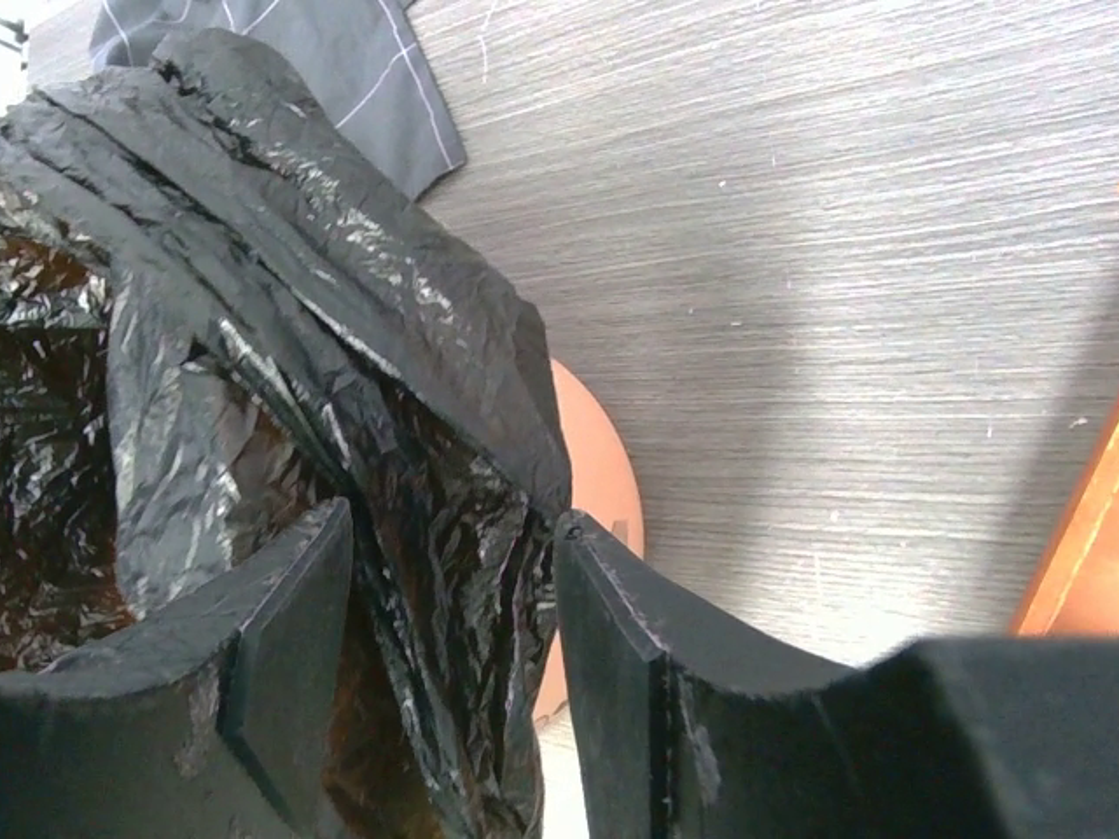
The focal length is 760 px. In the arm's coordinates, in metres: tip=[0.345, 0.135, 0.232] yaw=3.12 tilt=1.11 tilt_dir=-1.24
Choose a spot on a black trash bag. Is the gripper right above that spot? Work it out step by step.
Black trash bag: at (193, 341)
Spot straight below the gripper: (471, 520)
Offset right in the picture ≈ -0.037 m
Offset up in the picture ≈ 0.035 m
Picture right, in the arm's axes = (cos(yaw), sin(yaw)) = (cos(3.12), sin(3.12)) = (-1.000, 0.022)
Picture up, in the arm's axes = (-sin(yaw), cos(yaw)) = (-0.022, -1.000)
Move = offset right × picture right + offset up × picture up = -0.037 × (-1.000, 0.022) + 0.035 × (-0.022, -1.000) = (0.036, -0.036) m
New position = tip + move = (0.345, 0.135) + (0.036, -0.036) = (0.381, 0.099) m
Length of the move = √(0.036² + (-0.036)²) = 0.051 m
Lined up (within 0.02 m)? 0.051 ≥ 0.02, so no
